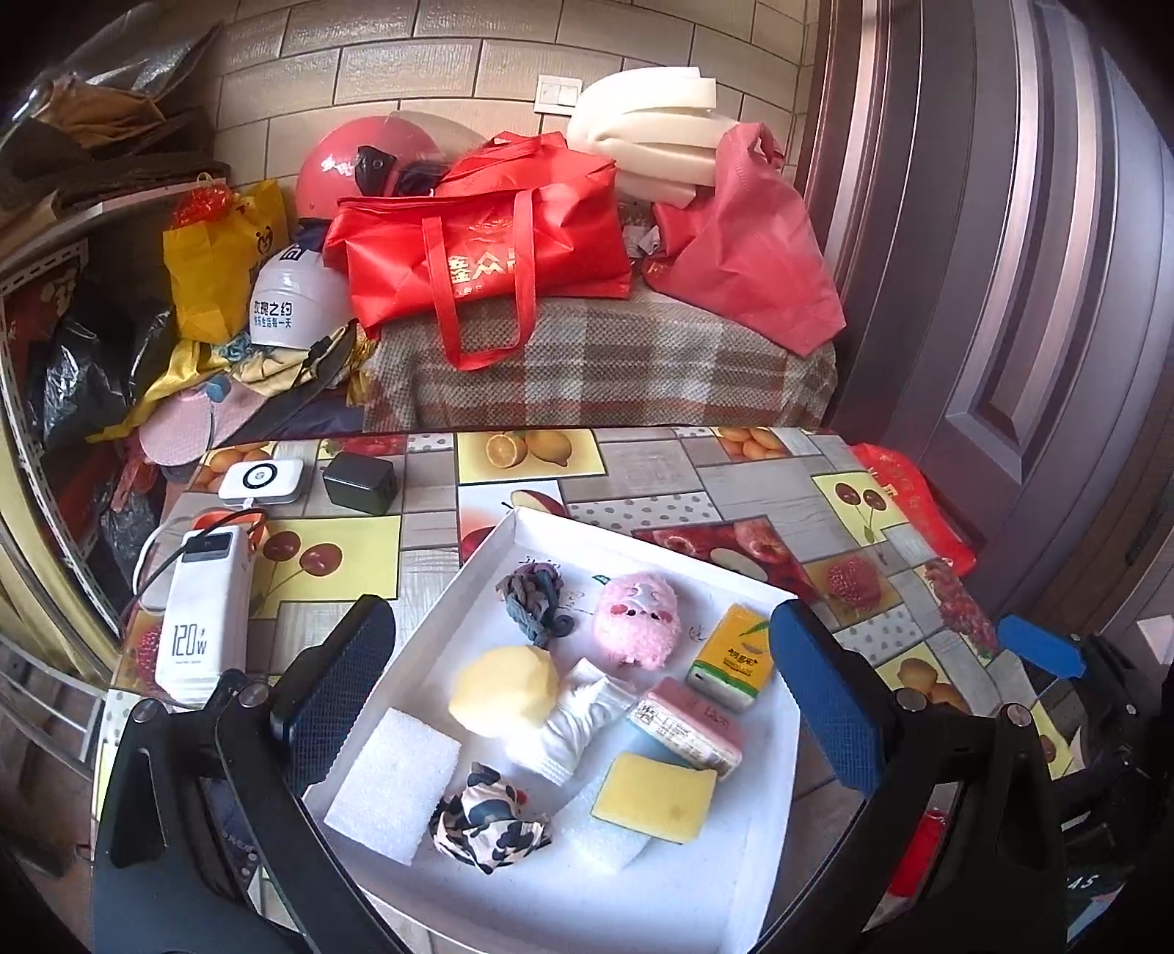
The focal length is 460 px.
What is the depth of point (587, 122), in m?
0.504
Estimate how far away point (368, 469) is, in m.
0.397
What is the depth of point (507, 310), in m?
0.552
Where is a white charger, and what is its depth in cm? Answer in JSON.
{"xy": [263, 481], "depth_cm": 38.1}
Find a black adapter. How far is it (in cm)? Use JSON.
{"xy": [360, 483], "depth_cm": 38.3}
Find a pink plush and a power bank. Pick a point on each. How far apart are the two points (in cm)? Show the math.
Pink plush: at (637, 621), depth ≈ 29.5 cm
Power bank: at (202, 617), depth ≈ 23.2 cm
Difference in the image plane ≈ 31.1 cm
Depth difference = 29.5 - 23.2 = 6.3 cm
Straight-line distance = √(difference in the image plane² + depth difference²) = √(31.1² + 6.3²) = 31.7 cm
